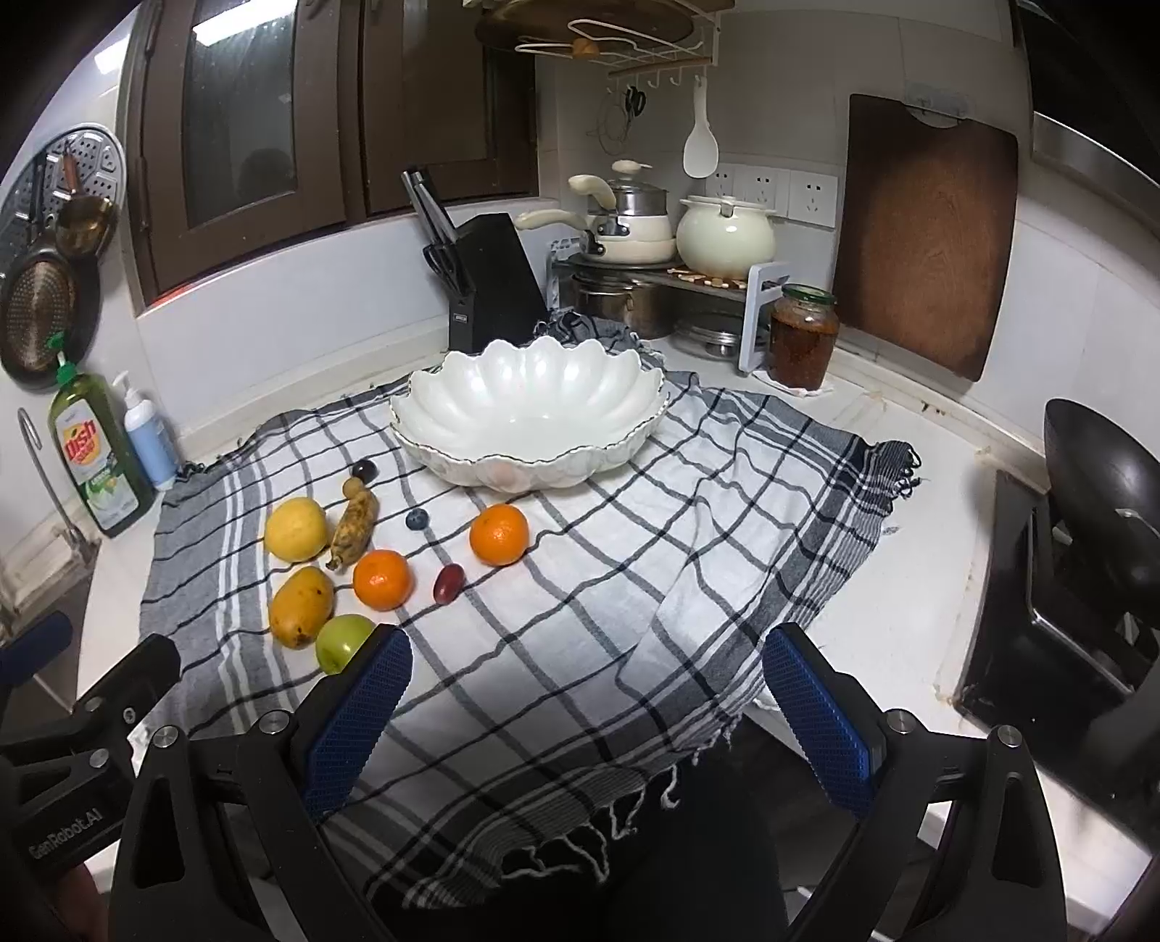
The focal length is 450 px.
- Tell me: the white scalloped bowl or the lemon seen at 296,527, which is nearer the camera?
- the lemon
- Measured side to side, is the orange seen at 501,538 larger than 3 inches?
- no
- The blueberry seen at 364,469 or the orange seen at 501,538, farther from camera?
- the blueberry
